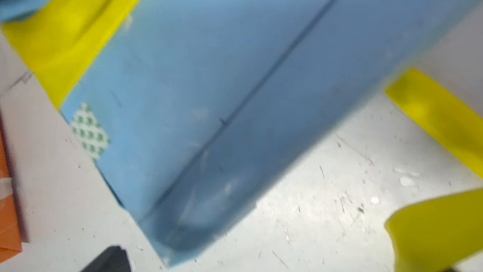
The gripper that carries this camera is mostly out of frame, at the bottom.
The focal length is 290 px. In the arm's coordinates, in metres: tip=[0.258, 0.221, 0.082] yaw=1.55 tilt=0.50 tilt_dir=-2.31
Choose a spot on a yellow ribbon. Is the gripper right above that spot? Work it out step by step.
Yellow ribbon: pixel (59, 40)
Going straight down, the gripper lands at: (314, 172)
Gap right in the image ≈ -0.078 m
Gap up in the image ≈ 0.065 m
Image right, in the arm's axes = (cos(yaw), sin(yaw)) = (cos(1.55), sin(1.55)) = (0.021, 1.000)
Image up, in the arm's axes = (-sin(yaw), cos(yaw)) = (-1.000, 0.021)
Move = gap right × image right + gap up × image up = -0.078 × (0.021, 1.000) + 0.065 × (-1.000, 0.021) = (-0.067, -0.077) m
Target = tip + move = (0.258, 0.221) + (-0.067, -0.077) = (0.191, 0.144) m
Distance to move = √((-0.067)² + (-0.077)²) = 0.102 m
Lined up (within 0.02 m)? 0.102 ≥ 0.02, so no
